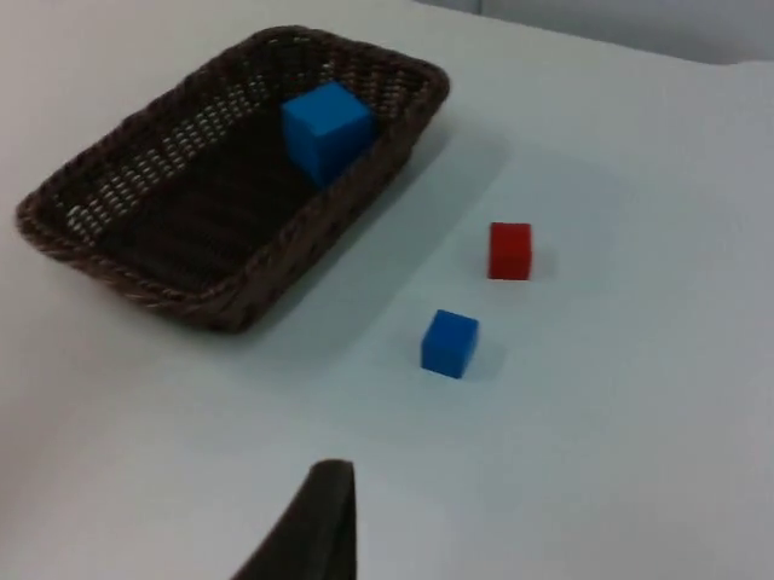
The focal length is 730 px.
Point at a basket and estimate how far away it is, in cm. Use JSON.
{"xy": [159, 296], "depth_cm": 43.8}
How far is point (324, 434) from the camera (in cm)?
44.3
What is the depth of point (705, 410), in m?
0.442
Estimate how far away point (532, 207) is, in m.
0.567
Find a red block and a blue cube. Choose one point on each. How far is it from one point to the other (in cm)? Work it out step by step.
Red block: pixel (508, 250), depth ≈ 50.0 cm
Blue cube: pixel (328, 128), depth ≈ 53.5 cm
Gap across the image ≈ 15.5 cm
Depth gap = 53.5 − 50.0 = 3.5 cm
Straight-line distance = √(gap across the image² + depth gap²) = √(15.5² + 3.5²) = 15.9 cm
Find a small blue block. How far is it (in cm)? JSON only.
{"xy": [450, 344], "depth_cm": 44.8}
